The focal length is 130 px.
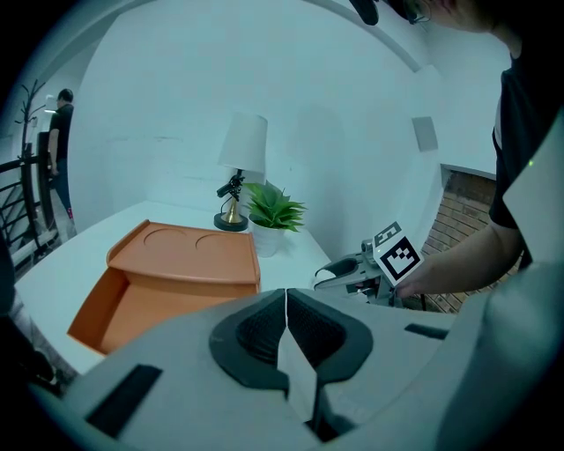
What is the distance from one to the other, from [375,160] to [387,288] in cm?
69.6

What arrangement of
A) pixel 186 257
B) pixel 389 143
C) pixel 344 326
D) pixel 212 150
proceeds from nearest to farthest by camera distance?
pixel 344 326
pixel 186 257
pixel 212 150
pixel 389 143

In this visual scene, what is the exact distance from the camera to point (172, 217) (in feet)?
1.372

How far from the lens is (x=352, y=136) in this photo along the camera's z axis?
1.737 ft

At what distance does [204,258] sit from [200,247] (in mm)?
35

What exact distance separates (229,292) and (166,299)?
11.5cm

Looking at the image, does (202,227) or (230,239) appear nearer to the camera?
(230,239)

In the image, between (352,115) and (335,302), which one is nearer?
(335,302)

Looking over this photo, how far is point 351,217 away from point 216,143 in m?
0.748

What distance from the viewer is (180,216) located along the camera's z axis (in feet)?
1.449

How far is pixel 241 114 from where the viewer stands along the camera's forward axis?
1.065 ft

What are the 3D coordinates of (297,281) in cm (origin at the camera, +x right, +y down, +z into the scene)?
(3.6, 14.0, 30.8)

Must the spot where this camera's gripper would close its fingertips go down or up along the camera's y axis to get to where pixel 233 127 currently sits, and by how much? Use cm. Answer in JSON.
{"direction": "up", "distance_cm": 34.9}

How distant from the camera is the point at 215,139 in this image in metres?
0.449

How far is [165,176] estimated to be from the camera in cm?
45.7

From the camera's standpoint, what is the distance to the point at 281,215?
32.3 cm

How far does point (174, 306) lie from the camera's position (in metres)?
0.165

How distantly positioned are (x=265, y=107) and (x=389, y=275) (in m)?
0.658

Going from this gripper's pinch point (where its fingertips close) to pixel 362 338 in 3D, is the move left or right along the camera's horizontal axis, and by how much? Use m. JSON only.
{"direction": "right", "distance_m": 0.026}

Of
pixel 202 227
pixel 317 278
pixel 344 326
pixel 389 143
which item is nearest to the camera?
pixel 344 326

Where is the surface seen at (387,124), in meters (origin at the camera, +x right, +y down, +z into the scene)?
(0.582, -0.557, 0.521)

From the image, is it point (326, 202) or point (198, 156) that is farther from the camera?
point (326, 202)

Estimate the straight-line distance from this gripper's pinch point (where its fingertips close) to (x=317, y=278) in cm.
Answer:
25.7

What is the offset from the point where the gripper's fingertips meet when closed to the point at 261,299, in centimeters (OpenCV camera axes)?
(-2.3, 0.1, -2.2)

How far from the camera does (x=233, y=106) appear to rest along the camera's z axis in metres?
0.410

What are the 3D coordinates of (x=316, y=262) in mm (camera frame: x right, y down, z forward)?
(108, 123, 406)

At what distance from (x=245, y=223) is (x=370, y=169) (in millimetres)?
685
